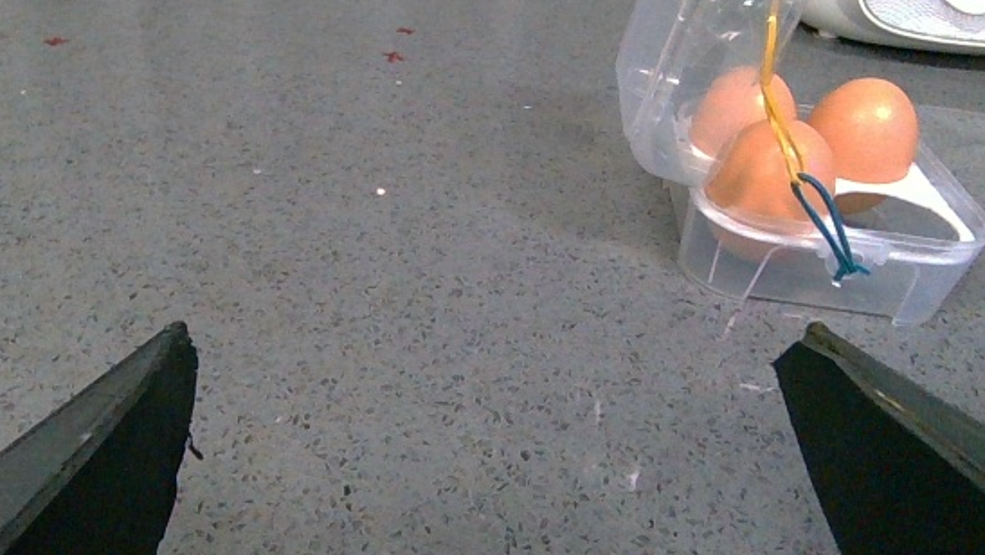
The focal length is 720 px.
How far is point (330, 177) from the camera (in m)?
0.33
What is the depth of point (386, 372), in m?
0.23
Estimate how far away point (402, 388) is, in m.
0.22
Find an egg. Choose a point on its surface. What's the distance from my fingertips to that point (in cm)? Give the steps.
Where the fingertips would meet: at (487, 349), depth ≈ 10.2 cm
Egg: at (867, 119), depth ≈ 27.9 cm
Ahead = object depth - fingertip depth = 27.9 - 10.2 = 17.7 cm
Right of the fingertips ≈ 16.5 cm
Down from the fingertips ≈ -5.2 cm
Total distance = √(ahead² + right² + down²) = √(17.7² + 16.5² + (-5.2)²) = 24.8 cm
